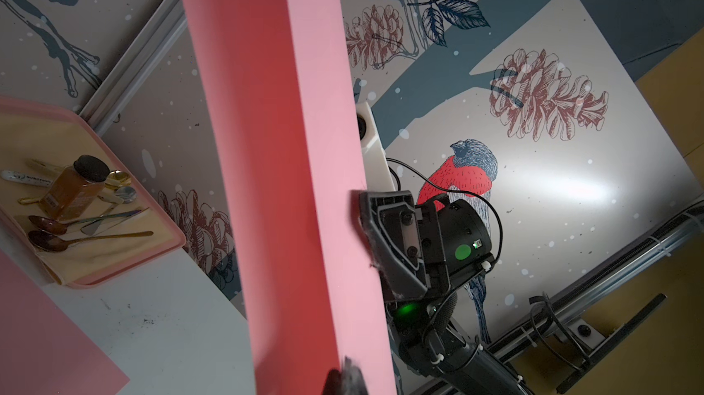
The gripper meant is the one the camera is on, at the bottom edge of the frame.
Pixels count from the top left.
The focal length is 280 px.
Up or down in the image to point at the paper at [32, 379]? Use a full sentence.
Pointing the TCP at the paper at [32, 379] means moving it in the image down.
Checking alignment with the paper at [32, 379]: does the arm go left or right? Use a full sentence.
In this image, the paper at [32, 379] sits on the gripper's left.
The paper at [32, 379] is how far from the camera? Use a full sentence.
The paper at [32, 379] has a depth from the camera of 0.322 m.
